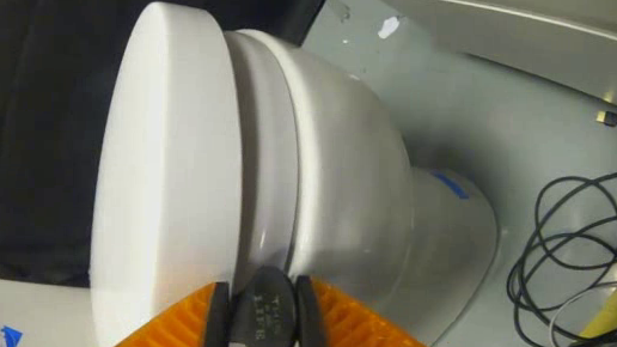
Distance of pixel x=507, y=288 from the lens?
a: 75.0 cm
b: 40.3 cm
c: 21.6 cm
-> b
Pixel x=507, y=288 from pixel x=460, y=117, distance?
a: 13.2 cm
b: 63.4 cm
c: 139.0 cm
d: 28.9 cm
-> d
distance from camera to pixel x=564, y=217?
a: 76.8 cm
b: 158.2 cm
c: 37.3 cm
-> c
